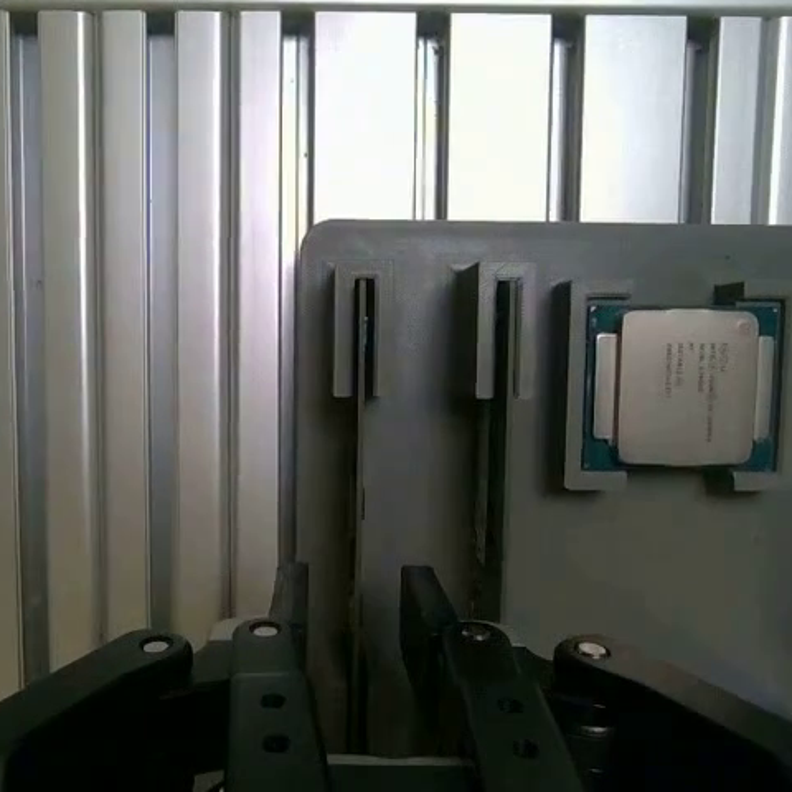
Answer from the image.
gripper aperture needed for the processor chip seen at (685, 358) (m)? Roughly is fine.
Close to 0.04 m.
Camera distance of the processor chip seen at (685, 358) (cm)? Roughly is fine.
That's 17 cm.
